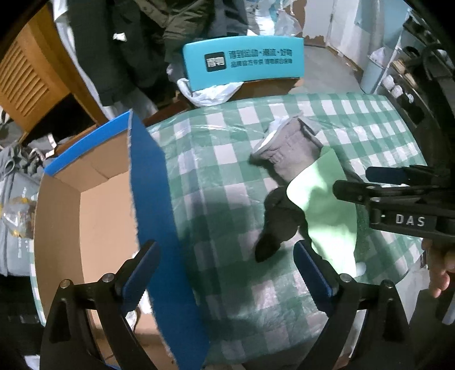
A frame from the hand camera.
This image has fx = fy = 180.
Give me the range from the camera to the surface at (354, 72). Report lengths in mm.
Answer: 943 millimeters
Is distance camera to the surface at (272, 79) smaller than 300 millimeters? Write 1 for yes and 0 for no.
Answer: 0
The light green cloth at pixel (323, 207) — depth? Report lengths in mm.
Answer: 191 millimeters
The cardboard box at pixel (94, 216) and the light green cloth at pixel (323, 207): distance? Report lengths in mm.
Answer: 376 millimeters
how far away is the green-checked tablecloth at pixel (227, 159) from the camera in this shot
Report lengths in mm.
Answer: 262 millimeters
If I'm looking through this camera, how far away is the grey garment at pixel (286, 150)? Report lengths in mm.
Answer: 198 millimeters
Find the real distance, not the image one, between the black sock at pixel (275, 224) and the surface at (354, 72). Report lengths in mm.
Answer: 1693 millimeters
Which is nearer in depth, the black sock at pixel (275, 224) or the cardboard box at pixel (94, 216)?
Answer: the black sock
